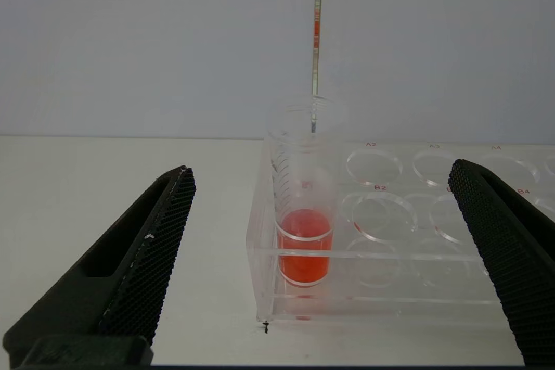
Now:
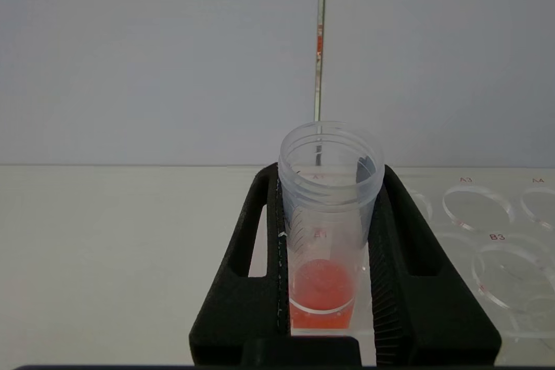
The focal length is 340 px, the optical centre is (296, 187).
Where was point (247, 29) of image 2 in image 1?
[252, 15]
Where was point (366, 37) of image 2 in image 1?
[358, 23]
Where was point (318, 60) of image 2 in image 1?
[316, 43]
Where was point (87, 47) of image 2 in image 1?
[112, 30]
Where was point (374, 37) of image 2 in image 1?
[364, 23]
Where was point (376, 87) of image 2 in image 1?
[367, 68]
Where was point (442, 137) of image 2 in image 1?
[428, 115]
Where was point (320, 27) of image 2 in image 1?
[317, 14]
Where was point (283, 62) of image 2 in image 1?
[284, 45]
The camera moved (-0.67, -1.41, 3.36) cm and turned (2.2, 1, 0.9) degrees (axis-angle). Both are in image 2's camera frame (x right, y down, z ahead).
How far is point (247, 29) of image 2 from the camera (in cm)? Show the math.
In image 1: (252, 15)
Lens distortion: small
With the camera's turn undone = (252, 15) rotated by (-2.2, -1, -0.9) degrees = (244, 31)
Parallax in x = 244 − 247 = -3 px, too small to triangulate
Depth by eye ≈ 21.7 cm
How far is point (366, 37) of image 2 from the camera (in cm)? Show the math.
In image 1: (358, 23)
Lens distortion: small
With the camera's turn undone = (358, 23) rotated by (-2.2, -1, -0.9) degrees = (348, 38)
Parallax in x = 348 − 366 = -18 px
Pixels from centre = 348 − 296 = 52 px
Depth = (focal length × move right − pixels from centre × move ahead) / parallax = (340 × (-0.67) − 52 × 3.36) / (-18) = (-227.8 − 174.72) / (-18) = -402.52 / (-18) = 22.4 cm
